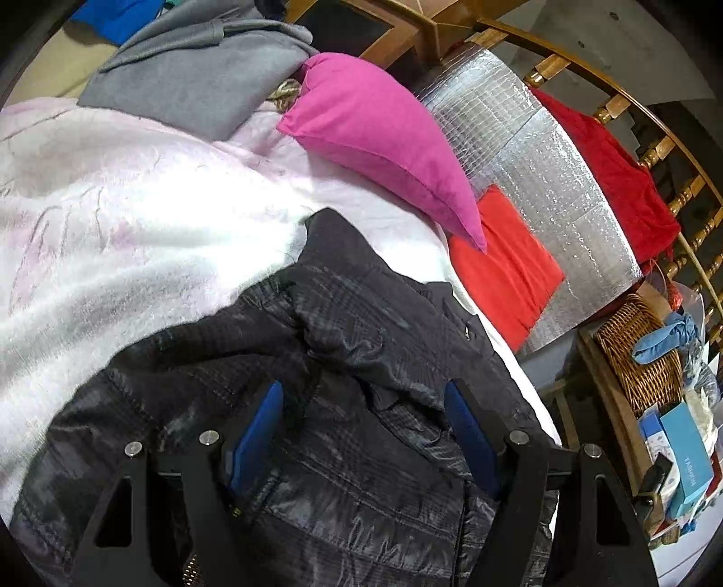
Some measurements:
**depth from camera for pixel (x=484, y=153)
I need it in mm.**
688 millimetres

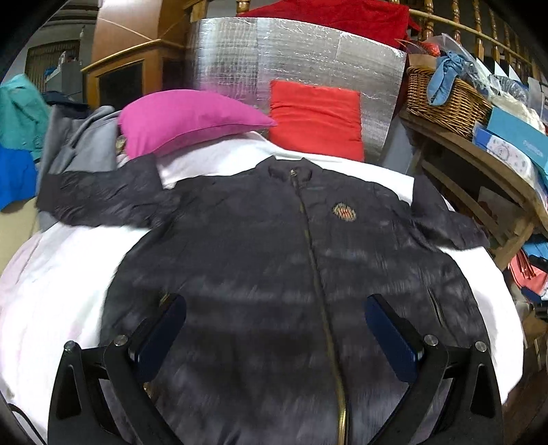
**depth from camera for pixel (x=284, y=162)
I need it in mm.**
512 millimetres

